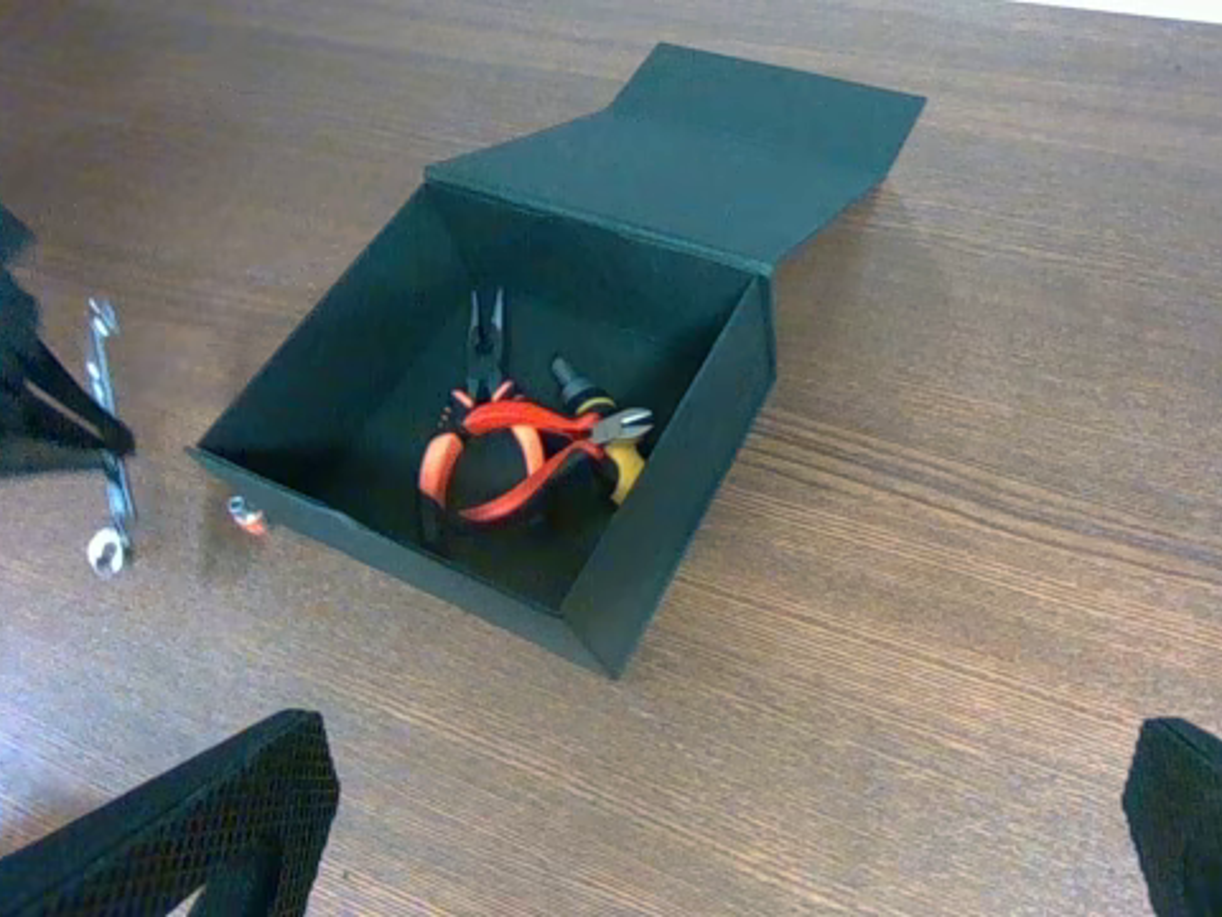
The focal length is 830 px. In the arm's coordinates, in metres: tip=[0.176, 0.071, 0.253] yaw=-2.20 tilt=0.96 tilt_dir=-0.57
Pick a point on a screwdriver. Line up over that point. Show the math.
Screwdriver: pixel (586, 398)
Spot straight below the gripper: (790, 887)
Offset right in the image: about -0.096 m
Offset up in the image: about 0.221 m
Image right, in the arm's axes = (cos(yaw), sin(yaw)) = (cos(-2.20), sin(-2.20)) = (-0.589, -0.808)
Image up, in the arm's axes = (-sin(yaw), cos(yaw)) = (0.808, -0.589)
Move = offset right * image right + offset up * image up = -0.096 * (-0.589, -0.808) + 0.221 * (0.808, -0.589) = (0.235, -0.053) m
New position = tip + move = (0.176, 0.071) + (0.235, -0.053) = (0.411, 0.018) m
Distance to move = sqrt(0.235^2 + (-0.053)^2) = 0.241 m
Lined up to begin with (within 0.02 m)? 0.241 >= 0.02, so no
